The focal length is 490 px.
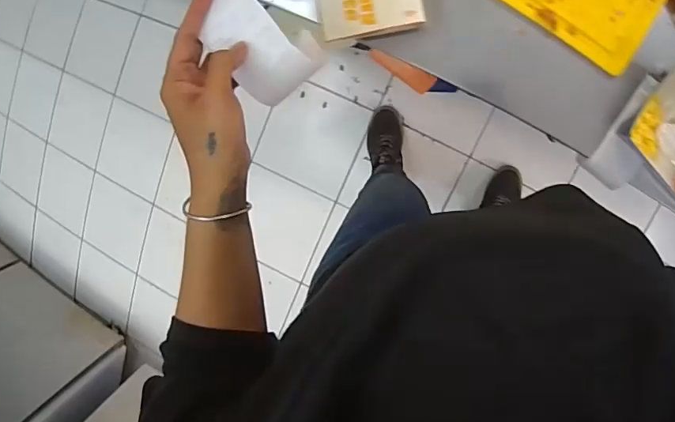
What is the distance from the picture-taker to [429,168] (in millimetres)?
1401

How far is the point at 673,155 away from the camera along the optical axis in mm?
433

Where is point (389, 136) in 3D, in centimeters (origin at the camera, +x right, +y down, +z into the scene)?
(14.5, -21.1, 136.0)

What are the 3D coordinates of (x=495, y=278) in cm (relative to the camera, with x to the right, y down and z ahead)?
(8.1, 3.4, 23.7)

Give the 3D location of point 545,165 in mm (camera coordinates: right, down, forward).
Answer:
(596, -134, 1309)

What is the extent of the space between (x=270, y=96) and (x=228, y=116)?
63 millimetres

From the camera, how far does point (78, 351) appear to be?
158.5cm

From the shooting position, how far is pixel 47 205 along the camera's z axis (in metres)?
1.85

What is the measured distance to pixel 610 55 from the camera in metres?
0.46

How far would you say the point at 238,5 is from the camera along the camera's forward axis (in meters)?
0.36

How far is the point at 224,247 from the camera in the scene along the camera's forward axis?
37.1cm

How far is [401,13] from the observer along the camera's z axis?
47.6 cm

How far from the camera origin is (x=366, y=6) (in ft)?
1.58

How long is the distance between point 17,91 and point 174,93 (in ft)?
6.58
